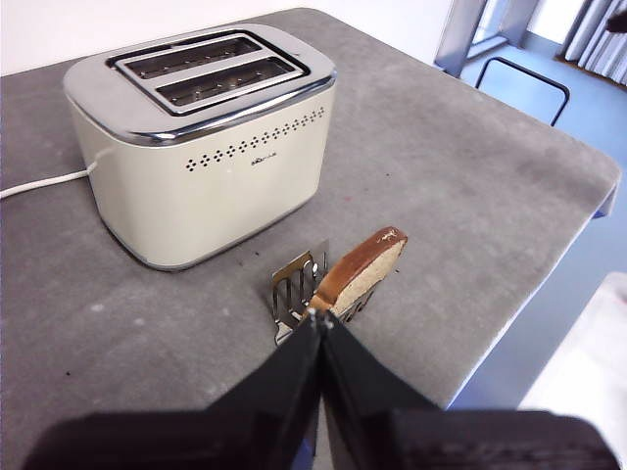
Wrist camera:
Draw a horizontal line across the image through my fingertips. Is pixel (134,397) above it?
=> No.
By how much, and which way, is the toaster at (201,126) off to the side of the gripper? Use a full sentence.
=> The left/right gap between the gripper fingers and the toaster at (201,126) measures 9.7 centimetres to the left.
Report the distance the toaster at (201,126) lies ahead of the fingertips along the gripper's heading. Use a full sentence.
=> Counting only the direction the gripper points, the toaster at (201,126) is ahead of the jaw tips by 25.6 centimetres.
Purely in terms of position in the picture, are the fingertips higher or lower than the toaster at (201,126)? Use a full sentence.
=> The fingertips are lower in the picture.
